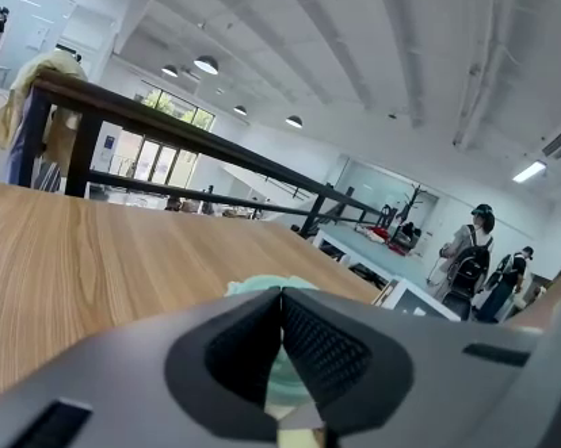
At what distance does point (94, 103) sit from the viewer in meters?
0.34

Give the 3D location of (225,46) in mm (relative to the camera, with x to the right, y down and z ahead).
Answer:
(-1318, -4164, 3625)

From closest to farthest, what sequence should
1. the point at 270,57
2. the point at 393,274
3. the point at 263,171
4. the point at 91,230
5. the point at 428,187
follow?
1. the point at 91,230
2. the point at 263,171
3. the point at 393,274
4. the point at 270,57
5. the point at 428,187

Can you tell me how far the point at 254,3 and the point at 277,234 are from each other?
4052 millimetres

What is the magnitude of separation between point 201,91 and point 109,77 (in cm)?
268.8

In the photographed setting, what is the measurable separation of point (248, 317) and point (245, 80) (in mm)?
6680

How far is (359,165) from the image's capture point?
543.3 centimetres

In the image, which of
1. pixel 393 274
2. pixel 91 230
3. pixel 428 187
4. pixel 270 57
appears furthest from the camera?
pixel 428 187

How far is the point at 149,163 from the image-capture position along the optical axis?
4889mm

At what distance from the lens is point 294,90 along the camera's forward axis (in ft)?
16.55

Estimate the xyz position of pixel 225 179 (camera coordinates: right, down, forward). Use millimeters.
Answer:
(-1683, -1340, 5992)

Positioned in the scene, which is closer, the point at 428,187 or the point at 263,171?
the point at 263,171

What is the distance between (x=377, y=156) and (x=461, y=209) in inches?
94.80

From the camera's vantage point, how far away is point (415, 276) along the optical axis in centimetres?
120.6

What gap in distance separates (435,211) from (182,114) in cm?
745.3

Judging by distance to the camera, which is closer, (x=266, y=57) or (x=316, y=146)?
(x=266, y=57)

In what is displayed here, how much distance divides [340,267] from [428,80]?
3.91 m

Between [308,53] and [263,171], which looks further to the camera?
[308,53]

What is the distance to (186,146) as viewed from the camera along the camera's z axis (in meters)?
0.61

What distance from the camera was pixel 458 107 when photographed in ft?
8.78

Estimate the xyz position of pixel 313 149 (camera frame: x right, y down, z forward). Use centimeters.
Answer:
(99.8, -218.6, 571.3)

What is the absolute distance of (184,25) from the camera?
2977 mm

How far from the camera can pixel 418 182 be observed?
171.54 inches
